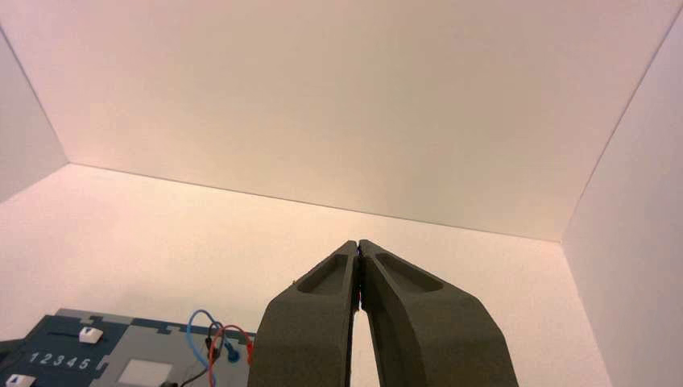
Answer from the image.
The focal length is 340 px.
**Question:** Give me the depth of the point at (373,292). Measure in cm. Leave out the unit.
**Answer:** 11.2

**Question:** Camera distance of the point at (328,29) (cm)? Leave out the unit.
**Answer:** 52.4

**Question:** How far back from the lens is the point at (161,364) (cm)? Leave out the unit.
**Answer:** 37.0

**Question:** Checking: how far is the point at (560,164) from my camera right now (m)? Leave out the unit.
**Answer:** 0.556

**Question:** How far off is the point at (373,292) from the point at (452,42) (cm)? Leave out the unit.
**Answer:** 48.2

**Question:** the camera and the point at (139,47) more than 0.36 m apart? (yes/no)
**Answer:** yes

